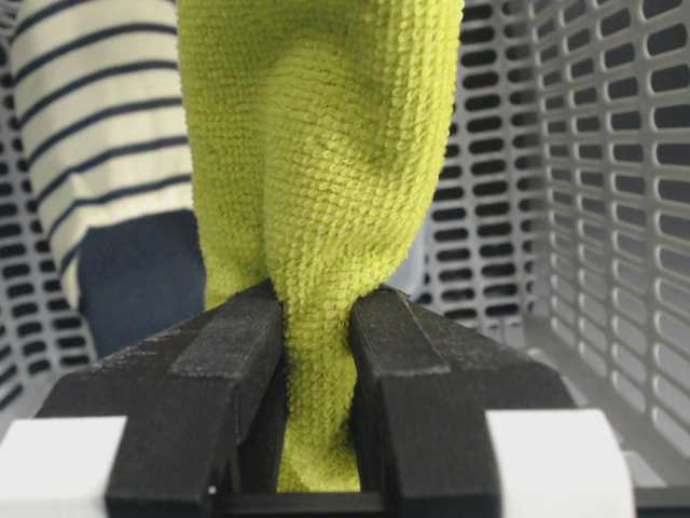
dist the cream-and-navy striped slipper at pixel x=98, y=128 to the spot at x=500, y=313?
26.4 cm
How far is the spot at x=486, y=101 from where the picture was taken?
42.2 cm
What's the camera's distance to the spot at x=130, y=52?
32.0 cm
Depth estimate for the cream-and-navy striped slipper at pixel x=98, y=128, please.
31.8 cm
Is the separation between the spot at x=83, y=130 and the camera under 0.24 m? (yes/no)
no
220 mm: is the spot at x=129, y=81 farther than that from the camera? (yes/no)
yes
